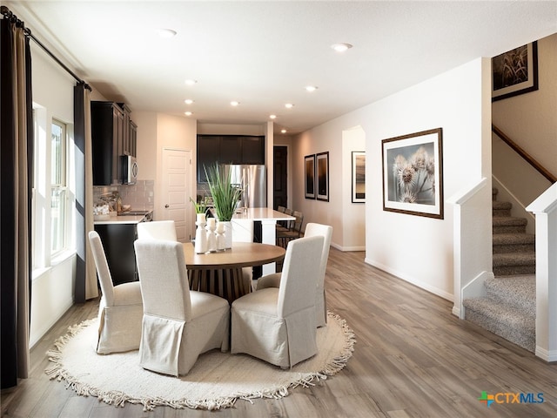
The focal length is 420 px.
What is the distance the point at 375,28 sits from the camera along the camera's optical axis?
332 cm

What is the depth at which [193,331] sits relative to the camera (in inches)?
111

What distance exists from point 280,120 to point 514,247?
5.00 metres

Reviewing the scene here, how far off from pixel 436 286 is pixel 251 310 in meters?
2.82

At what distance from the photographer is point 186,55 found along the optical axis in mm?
4035

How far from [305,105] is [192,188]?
298 centimetres

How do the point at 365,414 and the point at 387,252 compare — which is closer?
the point at 365,414

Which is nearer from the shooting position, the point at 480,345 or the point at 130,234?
the point at 480,345

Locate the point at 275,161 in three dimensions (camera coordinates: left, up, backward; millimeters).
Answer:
(83, 1295, -11352)

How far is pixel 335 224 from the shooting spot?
839 centimetres

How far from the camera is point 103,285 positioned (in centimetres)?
311

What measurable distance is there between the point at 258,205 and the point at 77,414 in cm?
644

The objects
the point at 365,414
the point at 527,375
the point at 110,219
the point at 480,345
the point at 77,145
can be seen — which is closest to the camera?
the point at 365,414

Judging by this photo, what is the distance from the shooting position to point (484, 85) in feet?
13.6

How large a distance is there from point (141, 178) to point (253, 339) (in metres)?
5.31

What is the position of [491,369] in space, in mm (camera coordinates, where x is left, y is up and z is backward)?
(-1492, -1126, -2914)

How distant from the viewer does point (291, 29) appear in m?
3.34

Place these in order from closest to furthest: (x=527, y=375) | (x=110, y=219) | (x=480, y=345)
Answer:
(x=527, y=375) → (x=480, y=345) → (x=110, y=219)

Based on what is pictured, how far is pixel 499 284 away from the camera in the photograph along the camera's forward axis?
397cm

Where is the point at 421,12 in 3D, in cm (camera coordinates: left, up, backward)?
(-104, 143, -302)

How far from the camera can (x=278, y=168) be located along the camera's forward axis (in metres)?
11.4

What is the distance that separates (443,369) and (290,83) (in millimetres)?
3627

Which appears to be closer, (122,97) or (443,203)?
(443,203)
